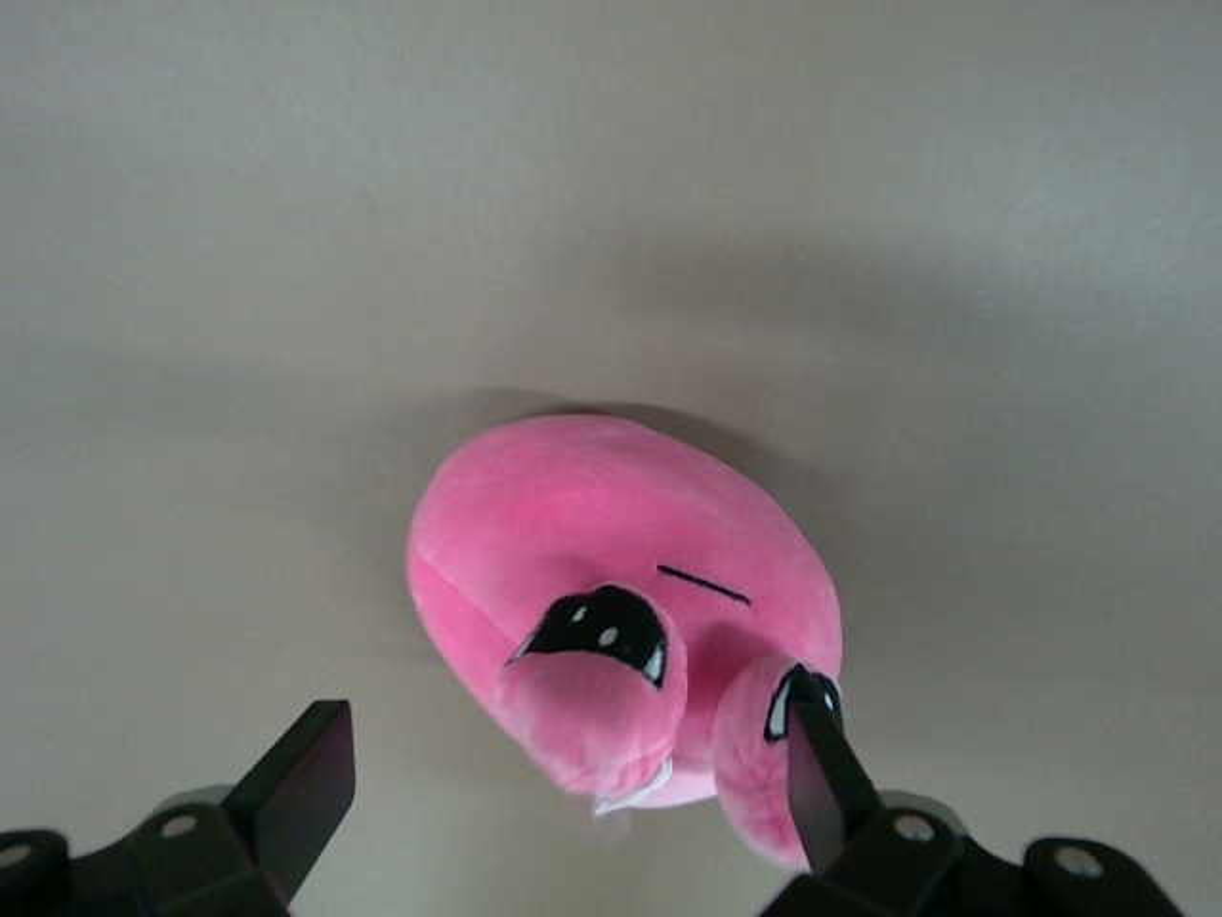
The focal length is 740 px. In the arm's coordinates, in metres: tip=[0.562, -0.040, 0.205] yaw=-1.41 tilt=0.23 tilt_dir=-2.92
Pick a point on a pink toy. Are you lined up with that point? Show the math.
Pink toy: pixel (621, 597)
Spot straight below the gripper: (575, 666)
Error right in the image ≈ 0.012 m
Error up in the image ≈ 0.007 m
Image right, in the arm's axes = (cos(yaw), sin(yaw)) = (cos(-1.41), sin(-1.41)) = (0.160, -0.987)
Image up, in the arm's axes = (-sin(yaw), cos(yaw)) = (0.987, 0.160)
Move = error right × image right + error up × image up = 0.012 × (0.160, -0.987) + 0.007 × (0.987, 0.160) = (0.009, -0.011) m
Goal = tip + move = (0.562, -0.040) + (0.009, -0.011) = (0.571, -0.051) m
Distance to move = √(0.009² + (-0.011)²) = 0.014 m
Lined up (within 0.02 m)? 0.014 < 0.02, so yes
